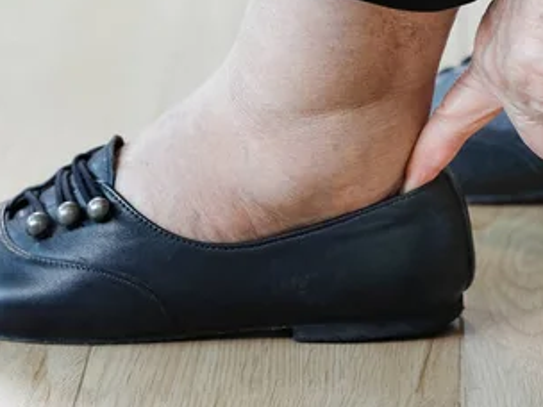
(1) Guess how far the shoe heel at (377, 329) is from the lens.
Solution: Roughly 0.941 m
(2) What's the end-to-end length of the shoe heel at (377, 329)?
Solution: Roughly 0.070 m
